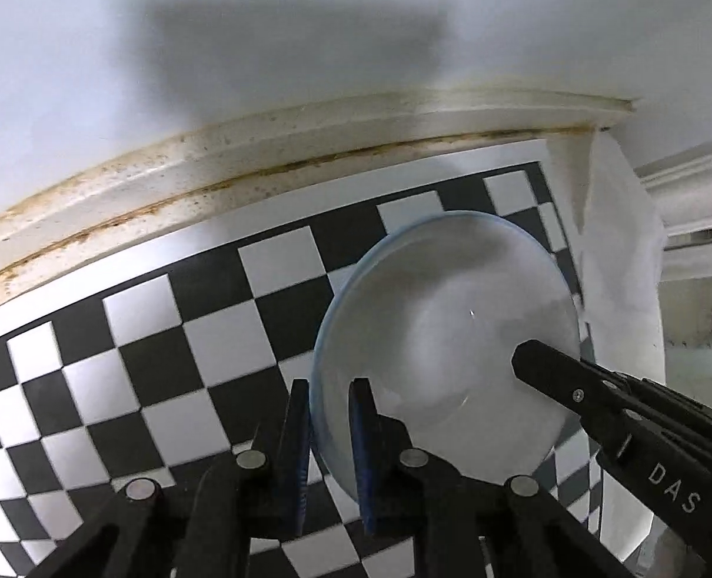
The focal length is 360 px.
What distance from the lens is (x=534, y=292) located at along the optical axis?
6.36 inches

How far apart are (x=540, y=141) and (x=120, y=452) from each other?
1.190ft

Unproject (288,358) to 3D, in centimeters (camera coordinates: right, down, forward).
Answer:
(-3.6, 3.8, 19.0)

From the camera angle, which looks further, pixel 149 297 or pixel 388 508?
pixel 149 297

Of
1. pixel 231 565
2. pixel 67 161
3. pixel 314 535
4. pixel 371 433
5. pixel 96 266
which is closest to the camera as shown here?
pixel 231 565

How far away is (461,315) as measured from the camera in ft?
0.54

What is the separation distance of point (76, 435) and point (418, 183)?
10.26 inches

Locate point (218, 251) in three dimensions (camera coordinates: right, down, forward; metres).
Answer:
(-0.072, -0.020, 0.178)

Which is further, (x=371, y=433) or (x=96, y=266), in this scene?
(x=96, y=266)

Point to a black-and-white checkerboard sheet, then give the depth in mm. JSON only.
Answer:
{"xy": [119, 366], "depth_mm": 164}

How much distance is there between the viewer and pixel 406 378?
16.0 centimetres

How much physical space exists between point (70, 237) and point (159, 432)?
0.12 metres

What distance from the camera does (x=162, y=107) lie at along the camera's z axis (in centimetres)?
12.5

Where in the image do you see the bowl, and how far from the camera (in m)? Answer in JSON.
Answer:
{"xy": [443, 331], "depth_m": 0.162}

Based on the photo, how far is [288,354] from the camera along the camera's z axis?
190mm

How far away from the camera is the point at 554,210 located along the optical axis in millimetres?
241

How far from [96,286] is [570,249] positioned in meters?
0.32

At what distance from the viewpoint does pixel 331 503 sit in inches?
7.77

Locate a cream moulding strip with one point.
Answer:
[208, 160]

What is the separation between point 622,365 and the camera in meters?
0.27
